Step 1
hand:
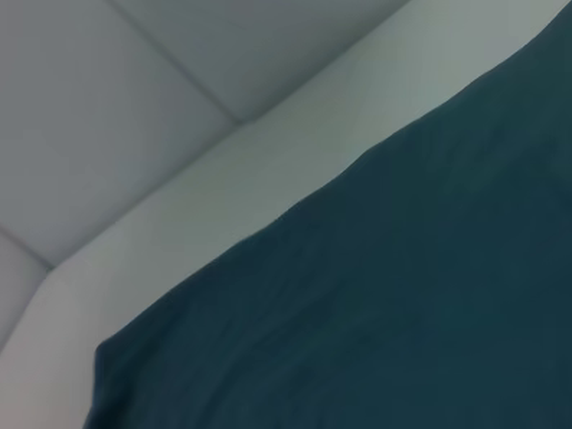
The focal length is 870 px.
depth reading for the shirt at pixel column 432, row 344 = 451 mm
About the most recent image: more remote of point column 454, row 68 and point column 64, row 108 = Point column 64, row 108
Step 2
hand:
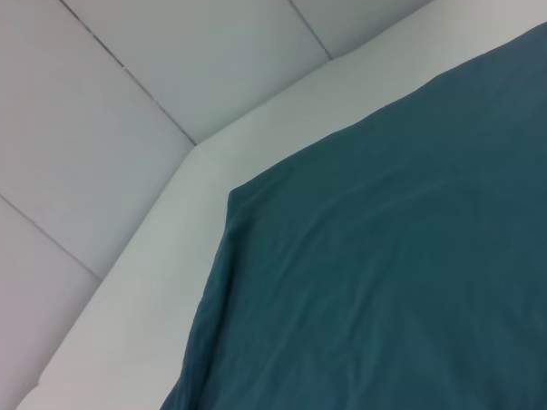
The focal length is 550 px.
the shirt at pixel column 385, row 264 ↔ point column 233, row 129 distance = 703 mm
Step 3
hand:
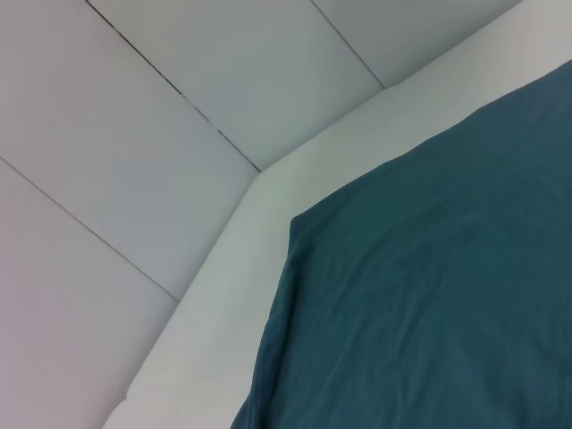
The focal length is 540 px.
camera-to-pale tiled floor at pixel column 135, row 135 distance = 1095 mm
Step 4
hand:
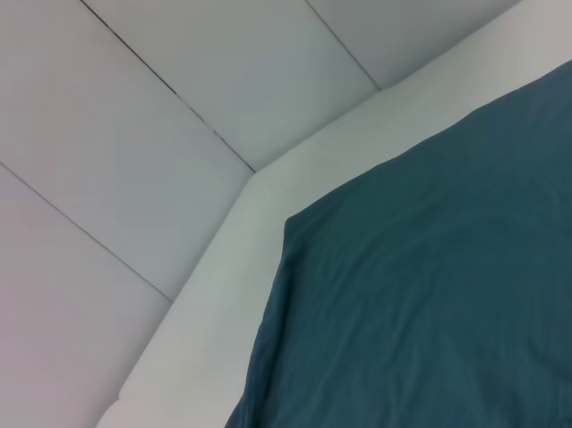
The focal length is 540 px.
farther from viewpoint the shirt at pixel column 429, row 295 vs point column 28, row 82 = Point column 28, row 82
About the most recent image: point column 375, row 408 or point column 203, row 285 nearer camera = Point column 375, row 408
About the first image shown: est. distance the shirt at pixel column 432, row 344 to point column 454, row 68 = 301 mm
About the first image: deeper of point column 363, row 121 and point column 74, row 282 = Point column 74, row 282
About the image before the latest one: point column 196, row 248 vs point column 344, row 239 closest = Point column 344, row 239
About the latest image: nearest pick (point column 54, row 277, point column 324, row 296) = Point column 324, row 296
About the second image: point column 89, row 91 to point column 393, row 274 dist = 824 mm
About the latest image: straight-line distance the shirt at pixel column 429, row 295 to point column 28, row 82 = 837 mm
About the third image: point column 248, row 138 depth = 1220 mm
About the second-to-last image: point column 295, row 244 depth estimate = 758 mm
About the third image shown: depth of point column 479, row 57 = 782 mm
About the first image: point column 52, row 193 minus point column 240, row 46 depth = 195 mm
